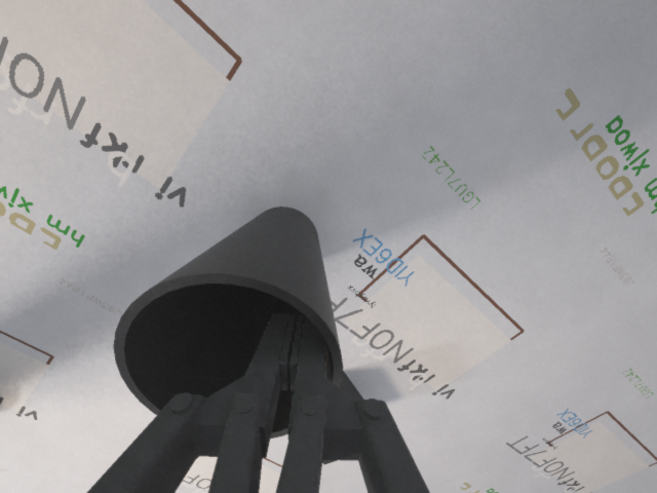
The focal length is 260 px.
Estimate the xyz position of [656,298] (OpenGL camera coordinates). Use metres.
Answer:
(0.266, -0.042, -0.208)

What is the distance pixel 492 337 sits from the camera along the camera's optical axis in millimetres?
222

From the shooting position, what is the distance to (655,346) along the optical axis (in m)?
0.23

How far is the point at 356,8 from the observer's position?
135 millimetres

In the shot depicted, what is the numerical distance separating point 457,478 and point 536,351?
199 mm

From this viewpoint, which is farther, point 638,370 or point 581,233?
point 638,370

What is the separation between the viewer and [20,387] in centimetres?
23.9

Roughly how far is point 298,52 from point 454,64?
0.09 meters

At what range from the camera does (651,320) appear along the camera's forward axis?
217 millimetres

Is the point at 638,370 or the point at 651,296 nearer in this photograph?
the point at 651,296

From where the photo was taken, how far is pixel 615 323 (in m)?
0.22

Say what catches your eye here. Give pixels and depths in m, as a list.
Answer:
- cup [227,316]: 0.132 m

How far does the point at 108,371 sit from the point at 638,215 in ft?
1.44

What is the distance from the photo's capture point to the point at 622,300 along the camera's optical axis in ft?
0.68

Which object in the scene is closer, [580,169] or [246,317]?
[246,317]

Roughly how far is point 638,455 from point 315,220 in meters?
0.46

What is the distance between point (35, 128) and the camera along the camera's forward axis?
0.15 m

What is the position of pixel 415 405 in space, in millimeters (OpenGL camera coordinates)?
(86, -157, -254)
